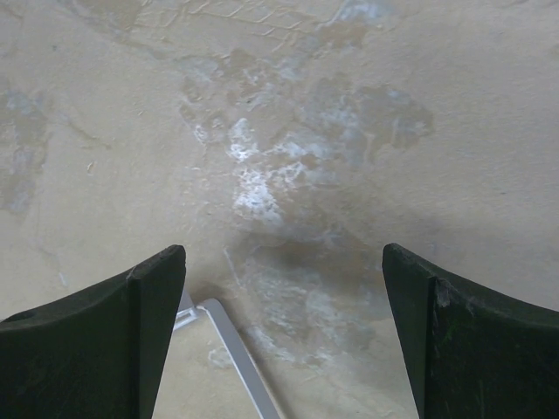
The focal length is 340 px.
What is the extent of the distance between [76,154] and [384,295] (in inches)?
7.52

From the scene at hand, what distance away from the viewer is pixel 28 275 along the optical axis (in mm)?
219

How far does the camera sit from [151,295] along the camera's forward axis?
0.364ft

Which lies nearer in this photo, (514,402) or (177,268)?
(514,402)

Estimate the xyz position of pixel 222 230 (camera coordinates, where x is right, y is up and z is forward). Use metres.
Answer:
(-0.034, -0.008, 0.183)

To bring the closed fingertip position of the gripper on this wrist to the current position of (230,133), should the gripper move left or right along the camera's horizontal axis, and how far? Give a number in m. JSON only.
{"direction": "left", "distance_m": 0.027}

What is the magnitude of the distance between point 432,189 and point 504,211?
0.104ft

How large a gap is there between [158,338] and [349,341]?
96mm

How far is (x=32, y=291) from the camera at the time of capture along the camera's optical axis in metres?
0.219

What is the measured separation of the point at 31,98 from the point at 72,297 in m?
0.178

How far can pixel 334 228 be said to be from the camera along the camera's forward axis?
0.169 m

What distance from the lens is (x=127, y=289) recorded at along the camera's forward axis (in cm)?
9.6

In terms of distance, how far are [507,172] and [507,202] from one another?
13 millimetres

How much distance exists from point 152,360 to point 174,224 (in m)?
0.091

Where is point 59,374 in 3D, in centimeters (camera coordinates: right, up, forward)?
(-4.4, -3.2, 6.7)

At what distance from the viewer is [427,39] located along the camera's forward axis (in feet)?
0.497

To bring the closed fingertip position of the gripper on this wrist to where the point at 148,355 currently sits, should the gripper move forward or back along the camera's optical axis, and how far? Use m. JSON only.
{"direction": "back", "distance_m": 0.042}

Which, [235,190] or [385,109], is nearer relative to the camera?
[385,109]

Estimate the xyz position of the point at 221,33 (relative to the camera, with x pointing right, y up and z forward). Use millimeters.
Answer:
(-33, 92, 174)

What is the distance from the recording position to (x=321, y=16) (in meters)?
0.161

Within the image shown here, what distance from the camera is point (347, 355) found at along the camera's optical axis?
0.173 metres

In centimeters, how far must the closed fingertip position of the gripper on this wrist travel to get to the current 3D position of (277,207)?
3.2

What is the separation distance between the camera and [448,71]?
5.93 inches

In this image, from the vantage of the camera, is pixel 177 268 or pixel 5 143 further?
pixel 5 143

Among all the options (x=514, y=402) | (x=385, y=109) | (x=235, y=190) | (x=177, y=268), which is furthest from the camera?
(x=235, y=190)

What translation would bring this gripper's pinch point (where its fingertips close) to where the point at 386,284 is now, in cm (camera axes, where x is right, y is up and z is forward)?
(4.3, -1.3, -0.7)

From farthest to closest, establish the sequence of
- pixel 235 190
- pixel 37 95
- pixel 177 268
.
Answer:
pixel 37 95, pixel 235 190, pixel 177 268
